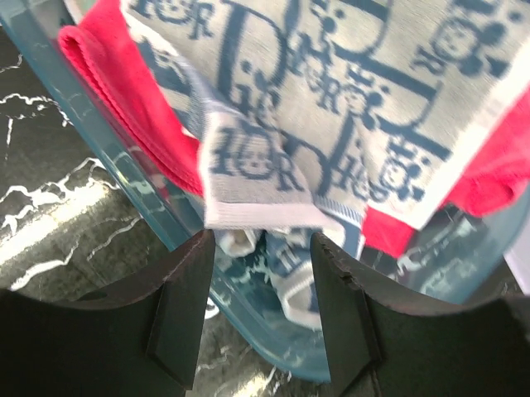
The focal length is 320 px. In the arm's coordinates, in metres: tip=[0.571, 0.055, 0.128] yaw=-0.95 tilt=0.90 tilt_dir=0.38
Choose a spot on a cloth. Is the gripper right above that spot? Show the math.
Cloth: at (98, 47)
Going straight down, the gripper lands at: (230, 228)
Gap right in the picture ≈ -0.081 m
Gap up in the picture ≈ 0.105 m
Picture right, in the arm's axes = (cos(yaw), sin(yaw)) = (cos(-0.95), sin(-0.95)) = (0.582, -0.813)
Picture up, in the arm's axes = (-sin(yaw), cos(yaw)) = (0.813, 0.582)
Move = gap right × picture right + gap up × picture up = -0.081 × (0.582, -0.813) + 0.105 × (0.813, 0.582) = (0.038, 0.127) m
Target = tip + move = (0.571, 0.055) + (0.038, 0.127) = (0.609, 0.182) m
Distance to move = √(0.038² + 0.127²) = 0.133 m
Lined up (within 0.02 m)? 0.133 ≥ 0.02, so no
